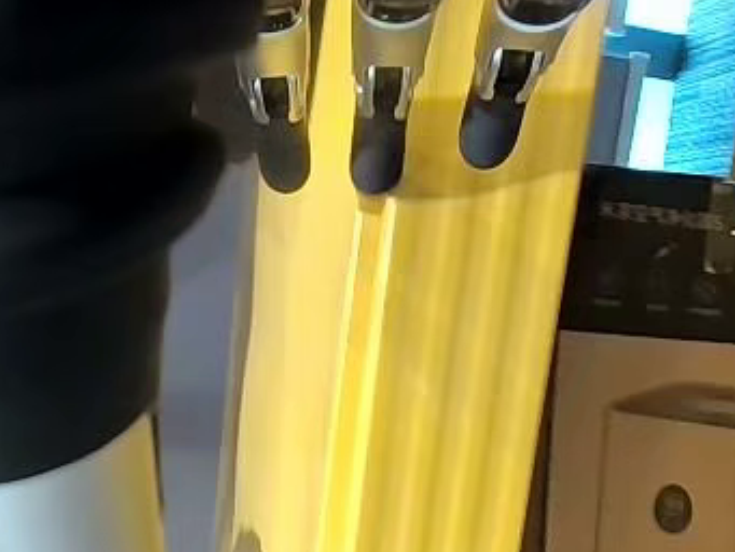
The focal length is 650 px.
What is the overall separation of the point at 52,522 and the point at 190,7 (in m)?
0.063

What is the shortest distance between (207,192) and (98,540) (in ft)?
0.164

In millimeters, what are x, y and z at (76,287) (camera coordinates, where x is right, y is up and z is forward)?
(-29, -1, 63)

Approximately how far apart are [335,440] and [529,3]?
10.6cm

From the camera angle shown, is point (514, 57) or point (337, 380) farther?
point (337, 380)

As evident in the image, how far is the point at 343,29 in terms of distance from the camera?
17.2 cm

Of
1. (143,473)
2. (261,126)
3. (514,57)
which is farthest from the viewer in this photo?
(261,126)

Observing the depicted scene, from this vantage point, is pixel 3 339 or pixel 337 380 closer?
pixel 3 339

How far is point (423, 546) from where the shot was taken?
0.168 m

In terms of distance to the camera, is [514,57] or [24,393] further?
[514,57]

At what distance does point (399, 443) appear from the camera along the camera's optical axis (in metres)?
0.160

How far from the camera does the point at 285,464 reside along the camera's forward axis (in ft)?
0.666

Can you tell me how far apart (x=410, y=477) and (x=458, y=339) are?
3.7cm

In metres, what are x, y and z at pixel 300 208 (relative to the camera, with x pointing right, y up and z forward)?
(-0.022, 0.022, 0.209)

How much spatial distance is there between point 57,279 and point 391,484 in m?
0.118

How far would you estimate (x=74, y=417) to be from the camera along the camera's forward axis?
7.2cm

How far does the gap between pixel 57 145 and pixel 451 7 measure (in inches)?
4.19

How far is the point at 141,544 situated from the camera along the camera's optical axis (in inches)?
3.56

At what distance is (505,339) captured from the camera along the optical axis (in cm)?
16.5

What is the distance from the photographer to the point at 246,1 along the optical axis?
0.061 metres

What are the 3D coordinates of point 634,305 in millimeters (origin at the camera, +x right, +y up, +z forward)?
(169, -19, 421)

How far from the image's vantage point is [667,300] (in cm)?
42.8

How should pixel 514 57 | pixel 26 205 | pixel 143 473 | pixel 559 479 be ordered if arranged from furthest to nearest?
pixel 559 479
pixel 514 57
pixel 143 473
pixel 26 205
